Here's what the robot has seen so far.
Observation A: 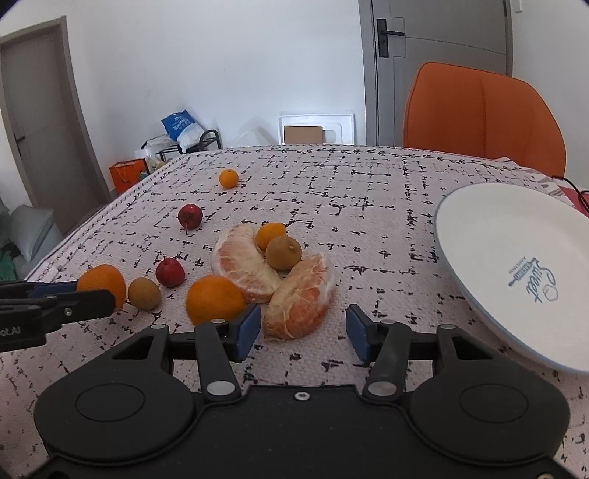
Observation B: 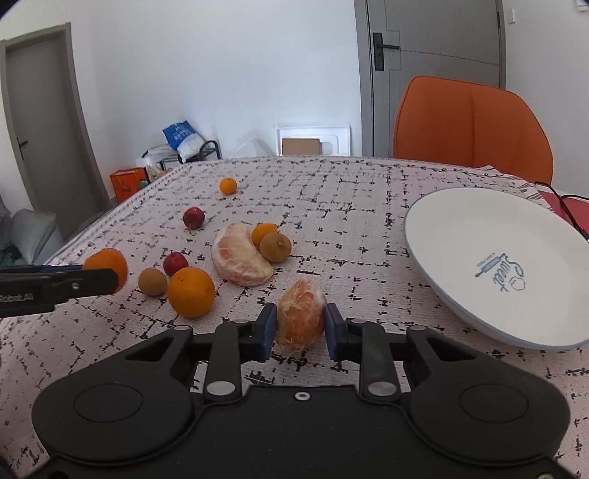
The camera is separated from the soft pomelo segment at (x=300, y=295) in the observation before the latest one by 6.5 inches.
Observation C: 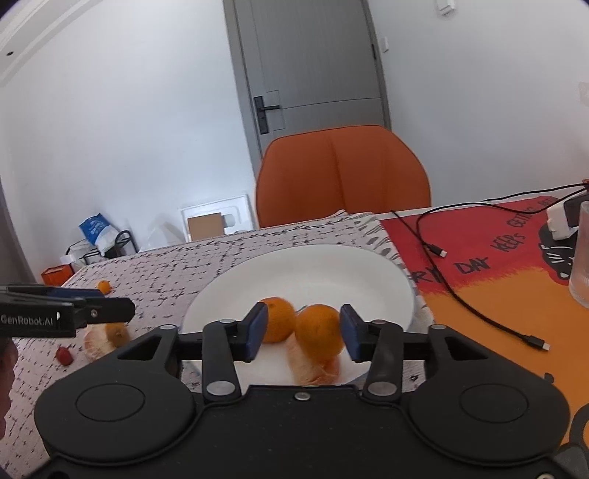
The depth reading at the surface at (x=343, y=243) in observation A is 8.9 inches.
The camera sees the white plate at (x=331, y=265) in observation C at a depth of 11.8 inches.
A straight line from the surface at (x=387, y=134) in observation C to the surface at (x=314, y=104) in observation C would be 36.7 inches long.
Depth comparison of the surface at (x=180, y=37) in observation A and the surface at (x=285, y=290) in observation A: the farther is the surface at (x=180, y=37) in observation A.
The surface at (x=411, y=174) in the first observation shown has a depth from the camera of 12.3 inches.
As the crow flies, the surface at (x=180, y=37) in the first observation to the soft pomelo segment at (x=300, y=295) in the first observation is 80.6 inches.
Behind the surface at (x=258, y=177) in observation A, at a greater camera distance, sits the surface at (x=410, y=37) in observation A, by 28.8 inches.
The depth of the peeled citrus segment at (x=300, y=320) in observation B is 4.9 inches.
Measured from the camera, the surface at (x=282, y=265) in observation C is 12.4 inches away.
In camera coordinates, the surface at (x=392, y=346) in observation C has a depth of 3.0 inches.
